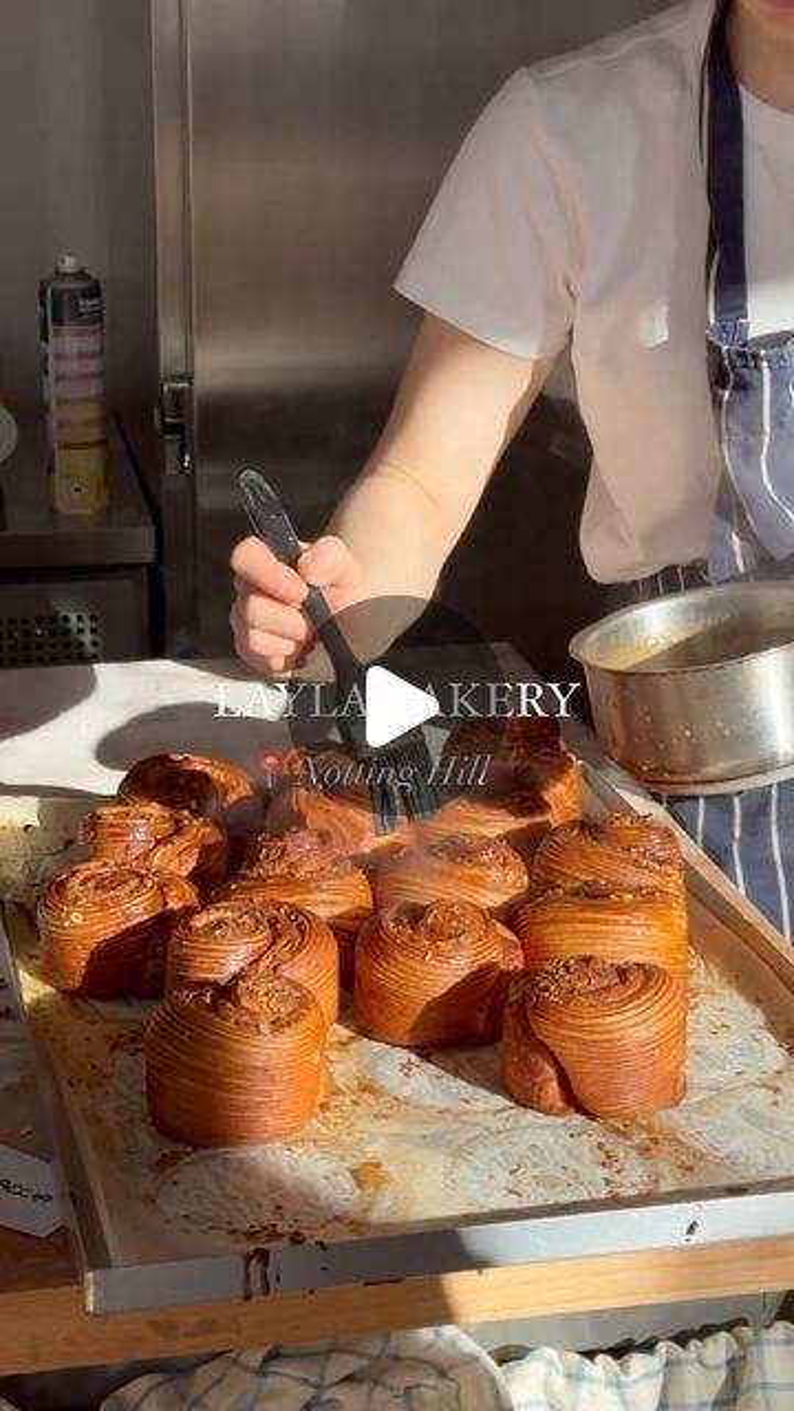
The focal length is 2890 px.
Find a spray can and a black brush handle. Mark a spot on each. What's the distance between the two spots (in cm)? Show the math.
Spray can: pixel (76, 386), depth ≈ 256.4 cm
Black brush handle: pixel (290, 554), depth ≈ 177.2 cm
Difference across the image ≈ 29.0 cm
Depth difference = 256.4 − 177.2 = 79.2 cm
Straight-line distance = √(difference across the image² + depth difference²) = √(29.0² + 79.2²) = 84.3 cm
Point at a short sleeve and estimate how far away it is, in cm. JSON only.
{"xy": [499, 234], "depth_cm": 193.4}
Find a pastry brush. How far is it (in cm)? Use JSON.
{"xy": [349, 677], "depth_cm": 180.3}
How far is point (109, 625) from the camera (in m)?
2.580
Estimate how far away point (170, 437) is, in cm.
257.6
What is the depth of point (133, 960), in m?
1.689
